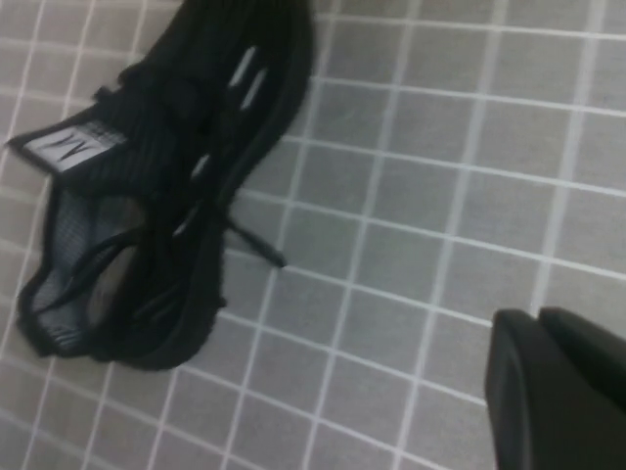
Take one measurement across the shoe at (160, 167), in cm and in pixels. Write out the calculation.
True size ~ 21.2 cm
Edge pixels: (160, 38), (160, 368)
Size in pixels = 368 - 38 = 330 px
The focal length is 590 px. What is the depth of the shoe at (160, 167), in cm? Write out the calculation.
Depth = focal length * true size / size in pixels = 590 * 21.2 / 330 = 37.9 cm
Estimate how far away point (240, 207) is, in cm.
36.4
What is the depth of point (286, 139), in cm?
35.8
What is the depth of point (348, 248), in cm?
33.3
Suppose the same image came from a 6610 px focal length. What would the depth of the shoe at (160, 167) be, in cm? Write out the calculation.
Depth = focal length * true size / size in pixels = 6610 * 21.2 / 330 = 424.6 cm
